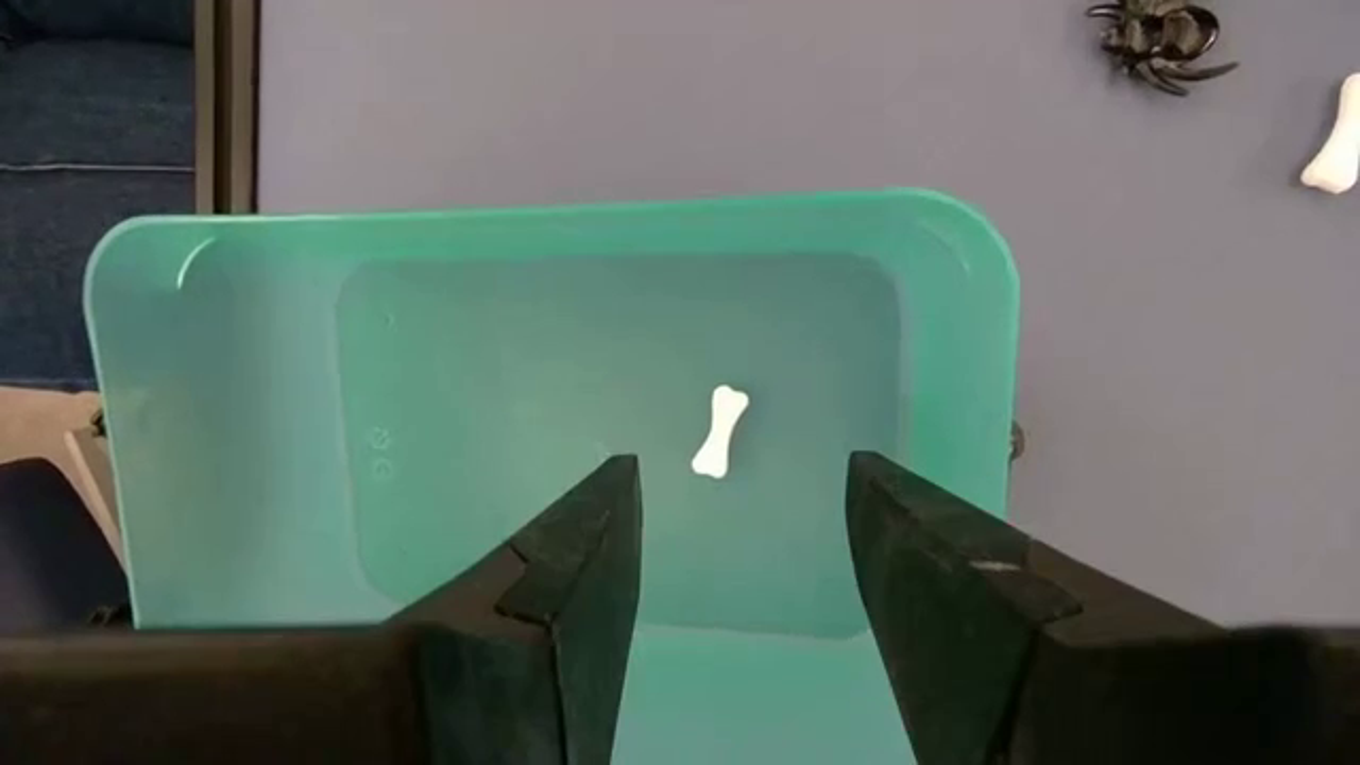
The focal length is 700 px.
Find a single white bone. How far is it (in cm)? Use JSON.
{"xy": [723, 432], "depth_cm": 19.2}
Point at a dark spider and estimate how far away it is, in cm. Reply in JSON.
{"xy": [1159, 35], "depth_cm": 15.6}
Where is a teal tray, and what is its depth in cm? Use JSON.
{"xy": [234, 364], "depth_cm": 19.2}
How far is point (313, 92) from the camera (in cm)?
20.7
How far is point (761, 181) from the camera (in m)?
0.182
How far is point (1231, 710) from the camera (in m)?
0.041
